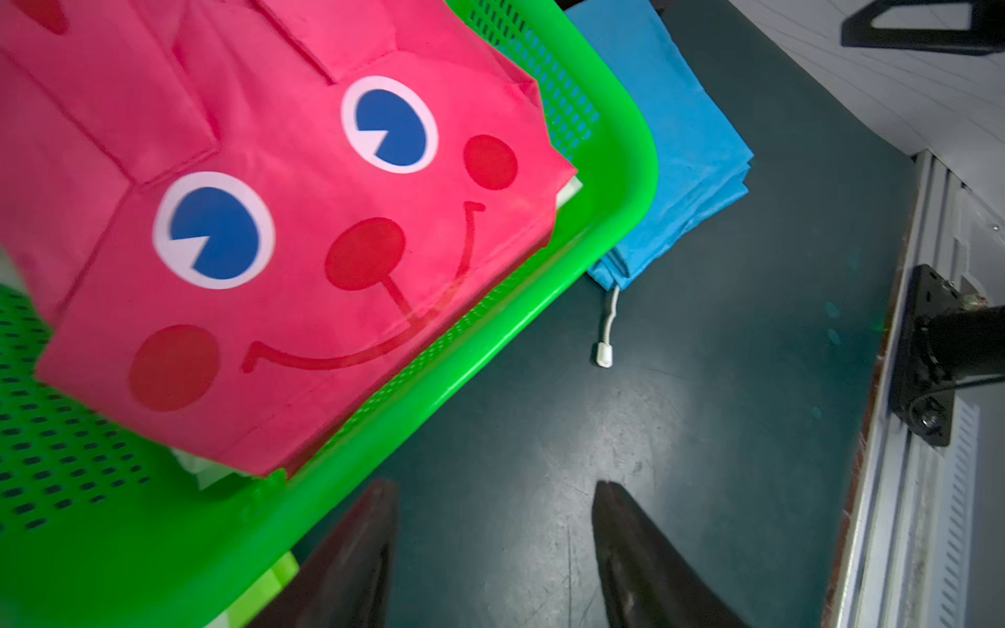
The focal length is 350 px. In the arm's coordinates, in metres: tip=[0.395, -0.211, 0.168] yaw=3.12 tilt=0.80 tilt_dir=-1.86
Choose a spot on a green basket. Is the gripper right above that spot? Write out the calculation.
Green basket: pixel (123, 548)
Where the gripper would land: (439, 455)
Gap right in the image ≈ -0.130 m
Gap up in the image ≈ -0.024 m
Image right, in the arm's axes = (cos(yaw), sin(yaw)) = (cos(3.12), sin(3.12)) = (-1.000, 0.022)
Image up, in the arm's axes = (-sin(yaw), cos(yaw)) = (-0.022, -1.000)
Move = gap right * image right + gap up * image up = -0.130 * (-1.000, 0.022) + (-0.024) * (-0.022, -1.000) = (0.131, 0.021) m
Target = tip + move = (0.395, -0.211) + (0.131, 0.021) = (0.526, -0.190) m
Length of the move = sqrt(0.131^2 + 0.021^2) = 0.133 m
Lined up (within 0.02 m)? 0.133 >= 0.02, so no
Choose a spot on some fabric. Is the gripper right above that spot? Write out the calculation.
Fabric: pixel (274, 192)
Where the gripper would land: (439, 455)
Gap right in the image ≈ -0.088 m
Gap up in the image ≈ 0.112 m
Image right, in the arm's axes = (cos(yaw), sin(yaw)) = (cos(3.12), sin(3.12)) = (-1.000, 0.022)
Image up, in the arm's axes = (-sin(yaw), cos(yaw)) = (-0.022, -1.000)
Move = gap right * image right + gap up * image up = -0.088 * (-1.000, 0.022) + 0.112 * (-0.022, -1.000) = (0.086, -0.114) m
Target = tip + move = (0.395, -0.211) + (0.086, -0.114) = (0.481, -0.325) m
Length of the move = sqrt(0.086^2 + (-0.114)^2) = 0.143 m
Lined up (within 0.02 m)? 0.143 >= 0.02, so no
